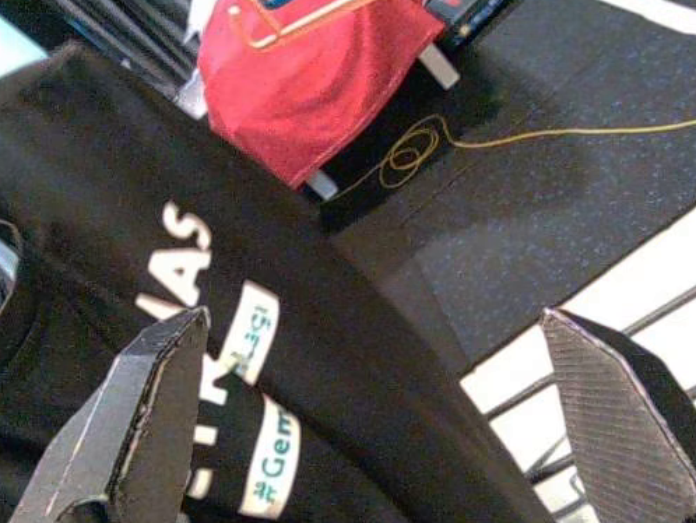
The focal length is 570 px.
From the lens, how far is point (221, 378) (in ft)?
1.038

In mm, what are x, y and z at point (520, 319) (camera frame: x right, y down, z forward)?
(299, 100, 993)

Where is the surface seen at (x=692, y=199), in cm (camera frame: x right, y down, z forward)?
(54.4, -9.9, 90.6)

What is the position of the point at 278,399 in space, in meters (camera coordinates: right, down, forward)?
(-0.041, 0.081, 0.335)

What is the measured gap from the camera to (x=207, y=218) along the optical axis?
0.334m

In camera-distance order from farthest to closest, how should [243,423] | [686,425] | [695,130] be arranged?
[695,130]
[243,423]
[686,425]

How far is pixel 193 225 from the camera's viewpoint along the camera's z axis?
1.072ft

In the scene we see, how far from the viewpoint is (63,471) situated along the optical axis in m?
0.072

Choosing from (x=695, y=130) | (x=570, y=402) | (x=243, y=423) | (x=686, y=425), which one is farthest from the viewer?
(x=695, y=130)

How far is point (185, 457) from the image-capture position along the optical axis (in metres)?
0.093

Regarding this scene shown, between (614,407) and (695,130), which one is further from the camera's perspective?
(695,130)

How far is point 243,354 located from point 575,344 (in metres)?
0.248

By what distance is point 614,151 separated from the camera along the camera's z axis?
1042 mm

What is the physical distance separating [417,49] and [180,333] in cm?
115.7

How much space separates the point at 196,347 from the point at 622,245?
3.176 ft

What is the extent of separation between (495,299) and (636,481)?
0.993m

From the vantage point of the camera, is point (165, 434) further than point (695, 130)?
No

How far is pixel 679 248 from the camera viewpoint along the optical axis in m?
0.884

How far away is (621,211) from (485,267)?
0.256m

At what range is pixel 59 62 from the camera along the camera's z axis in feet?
1.044

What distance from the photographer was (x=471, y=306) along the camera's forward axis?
1076mm

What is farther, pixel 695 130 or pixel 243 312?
pixel 695 130

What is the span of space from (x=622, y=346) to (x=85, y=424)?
0.274ft
